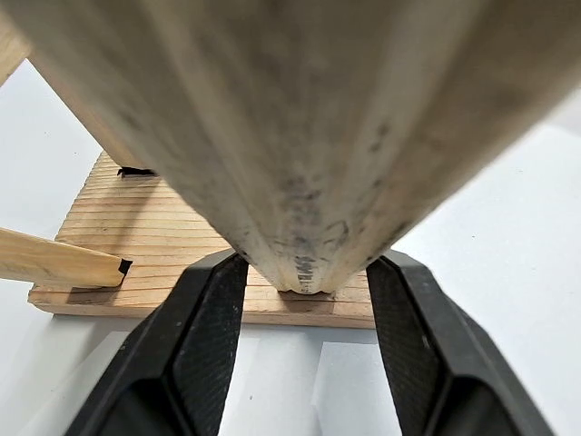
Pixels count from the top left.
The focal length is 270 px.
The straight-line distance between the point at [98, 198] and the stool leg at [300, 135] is 184 mm.
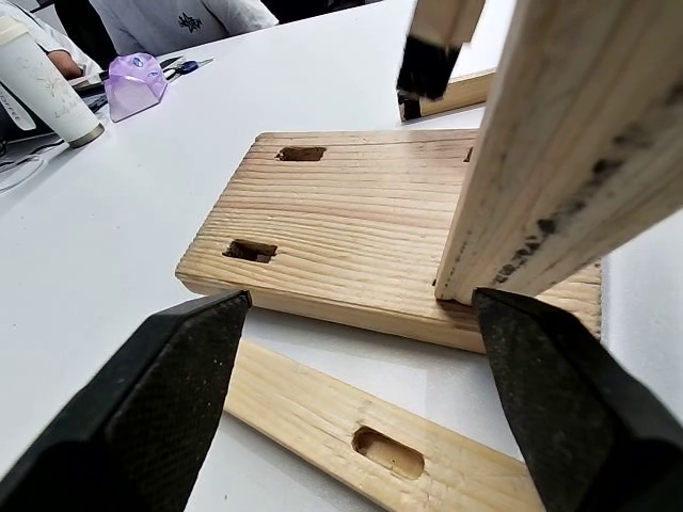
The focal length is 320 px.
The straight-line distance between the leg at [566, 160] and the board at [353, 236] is 127 mm.
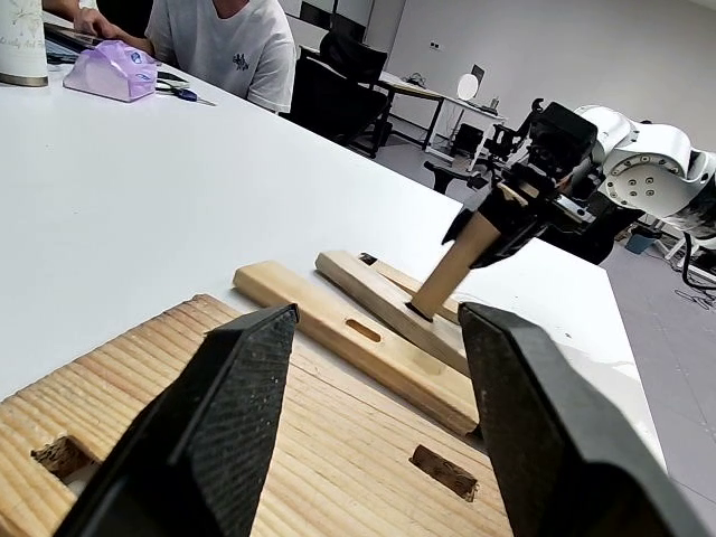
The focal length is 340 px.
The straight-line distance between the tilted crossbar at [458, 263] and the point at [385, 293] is 69 mm.
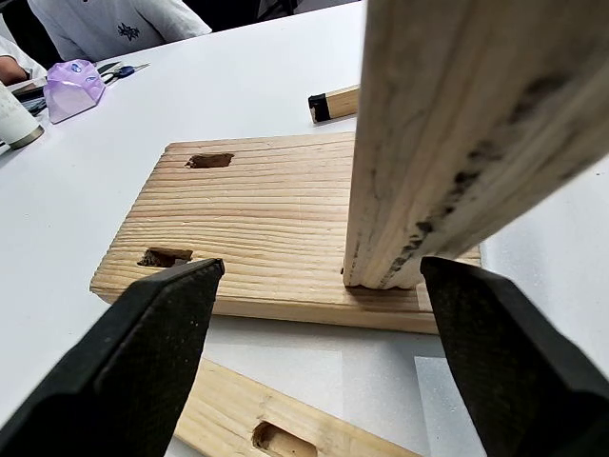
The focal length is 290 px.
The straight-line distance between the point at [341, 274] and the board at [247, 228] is 67 mm.
